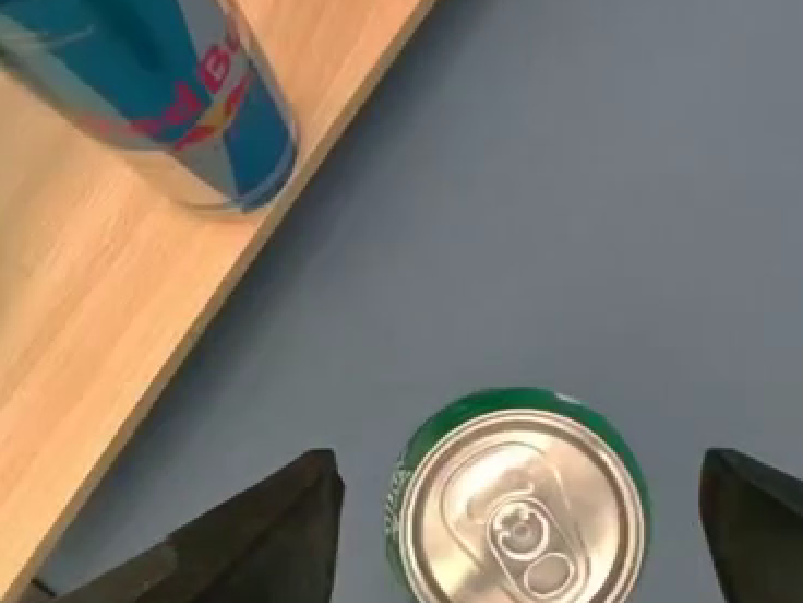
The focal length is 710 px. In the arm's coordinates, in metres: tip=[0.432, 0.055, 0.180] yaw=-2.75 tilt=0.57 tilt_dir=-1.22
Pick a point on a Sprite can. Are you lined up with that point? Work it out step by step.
Sprite can: pixel (526, 534)
Spot straight below the gripper: (499, 496)
Offset right in the picture: about 0.005 m
Offset up in the picture: about -0.008 m
Picture right, in the arm's axes = (cos(yaw), sin(yaw)) = (cos(-2.75), sin(-2.75)) = (-0.924, -0.382)
Picture up, in the arm's axes = (-sin(yaw), cos(yaw)) = (0.382, -0.924)
Move = offset right * picture right + offset up * picture up = 0.005 * (-0.924, -0.382) + (-0.008) * (0.382, -0.924) = (-0.008, 0.005) m
New position = tip + move = (0.432, 0.055) + (-0.008, 0.005) = (0.424, 0.060) m
Length of the move = sqrt((-0.008)^2 + 0.005^2) = 0.009 m
Lined up (within 0.02 m)? 0.009 < 0.02, so yes
